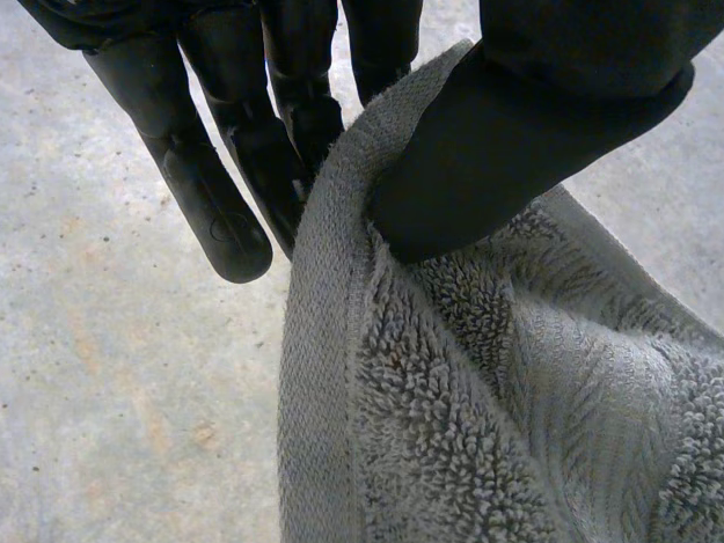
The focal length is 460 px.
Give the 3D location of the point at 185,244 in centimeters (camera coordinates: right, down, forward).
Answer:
(-27.4, -4.1, 70.8)

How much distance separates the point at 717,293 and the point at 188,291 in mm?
952

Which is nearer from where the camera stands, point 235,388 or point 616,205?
point 235,388

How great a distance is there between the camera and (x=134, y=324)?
64.9 cm

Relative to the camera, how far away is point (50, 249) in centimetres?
66.9

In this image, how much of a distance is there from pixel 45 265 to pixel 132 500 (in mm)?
355

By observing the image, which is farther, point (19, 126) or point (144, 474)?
point (19, 126)

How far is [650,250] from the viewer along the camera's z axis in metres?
0.866

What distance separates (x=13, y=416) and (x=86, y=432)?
0.092 m

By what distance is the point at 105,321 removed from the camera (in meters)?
0.643

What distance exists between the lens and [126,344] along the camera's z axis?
63.6cm

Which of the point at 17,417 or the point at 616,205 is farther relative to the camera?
the point at 616,205

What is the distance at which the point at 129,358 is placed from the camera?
2.067ft

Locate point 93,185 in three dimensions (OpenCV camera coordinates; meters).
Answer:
(-0.427, -0.136, 0.720)

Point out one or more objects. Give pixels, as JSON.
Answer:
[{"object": "towel", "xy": [480, 397]}]

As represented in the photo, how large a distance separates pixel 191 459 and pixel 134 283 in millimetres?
267

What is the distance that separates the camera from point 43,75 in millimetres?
782

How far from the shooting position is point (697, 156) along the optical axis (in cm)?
98.8
